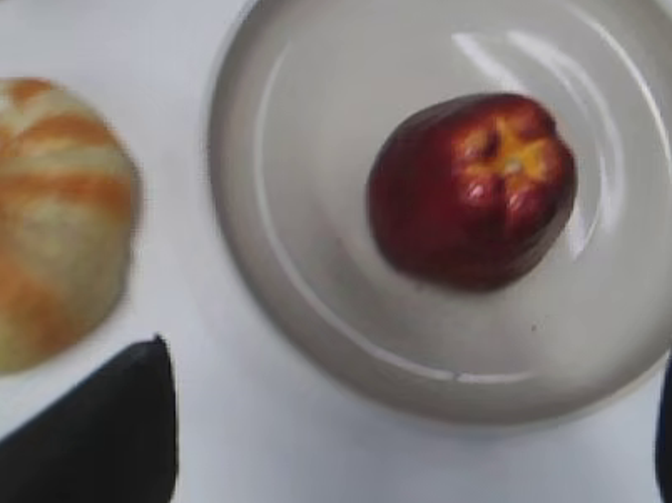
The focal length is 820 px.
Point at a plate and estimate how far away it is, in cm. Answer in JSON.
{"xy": [418, 9], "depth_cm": 33.6}
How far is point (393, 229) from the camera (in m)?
0.296
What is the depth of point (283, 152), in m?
0.314
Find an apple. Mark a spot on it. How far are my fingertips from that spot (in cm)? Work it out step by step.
Where the fingertips would meet: at (417, 409), depth ≈ 12.0 cm
Apple: at (473, 176), depth ≈ 26.8 cm
Ahead = object depth − fingertip depth = 26.8 − 12.0 = 14.8 cm
Right of the fingertips ≈ 2.1 cm
Down from the fingertips ≈ -3.6 cm
Distance = √(ahead² + right² + down²) = √(14.8² + 2.1² + (-3.6)²) = 15.4 cm
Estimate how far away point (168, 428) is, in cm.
11.5
